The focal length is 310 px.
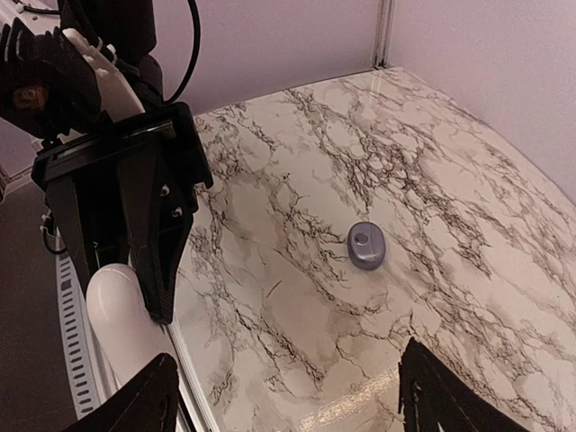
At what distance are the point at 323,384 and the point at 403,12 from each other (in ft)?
2.71

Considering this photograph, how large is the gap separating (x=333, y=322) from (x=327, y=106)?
0.44 meters

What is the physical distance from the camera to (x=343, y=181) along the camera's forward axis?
468 millimetres

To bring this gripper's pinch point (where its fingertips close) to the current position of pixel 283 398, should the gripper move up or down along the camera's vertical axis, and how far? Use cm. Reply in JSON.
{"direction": "down", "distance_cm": 13.7}

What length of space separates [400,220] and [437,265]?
0.279 ft

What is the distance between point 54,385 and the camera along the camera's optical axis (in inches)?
10.75

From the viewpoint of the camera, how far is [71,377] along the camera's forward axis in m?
0.28

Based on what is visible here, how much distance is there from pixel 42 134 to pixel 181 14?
542 millimetres

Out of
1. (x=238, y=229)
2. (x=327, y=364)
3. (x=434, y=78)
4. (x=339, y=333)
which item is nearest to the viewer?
(x=327, y=364)

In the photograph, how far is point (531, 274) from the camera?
1.134 feet

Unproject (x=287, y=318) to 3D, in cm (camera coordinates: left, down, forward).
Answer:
(-0.8, 11.8, 33.9)

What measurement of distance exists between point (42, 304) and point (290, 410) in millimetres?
364

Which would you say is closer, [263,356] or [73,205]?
[73,205]

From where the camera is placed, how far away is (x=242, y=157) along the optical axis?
510 mm

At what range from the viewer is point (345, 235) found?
0.41 m

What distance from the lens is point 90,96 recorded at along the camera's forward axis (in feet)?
0.33

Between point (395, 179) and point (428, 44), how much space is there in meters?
0.44

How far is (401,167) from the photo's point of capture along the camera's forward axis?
19.10 inches

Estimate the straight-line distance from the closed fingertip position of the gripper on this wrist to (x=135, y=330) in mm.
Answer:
60

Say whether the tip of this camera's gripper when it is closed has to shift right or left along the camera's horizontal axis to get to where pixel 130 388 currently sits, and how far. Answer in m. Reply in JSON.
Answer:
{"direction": "left", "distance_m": 0.040}

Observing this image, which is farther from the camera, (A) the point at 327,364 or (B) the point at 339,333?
(B) the point at 339,333

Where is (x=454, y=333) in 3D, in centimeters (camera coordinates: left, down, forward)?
(-20.7, 14.2, 31.0)

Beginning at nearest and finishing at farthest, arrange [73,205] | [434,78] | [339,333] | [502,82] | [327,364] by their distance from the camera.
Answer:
[73,205] → [327,364] → [339,333] → [502,82] → [434,78]

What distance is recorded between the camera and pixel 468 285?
0.35 metres

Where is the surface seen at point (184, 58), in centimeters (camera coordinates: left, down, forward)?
(19.9, -32.5, 57.3)

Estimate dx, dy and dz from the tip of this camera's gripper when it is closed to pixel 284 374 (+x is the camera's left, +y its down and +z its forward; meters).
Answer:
(-0.003, 0.117, 0.204)

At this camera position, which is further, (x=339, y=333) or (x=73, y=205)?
(x=339, y=333)
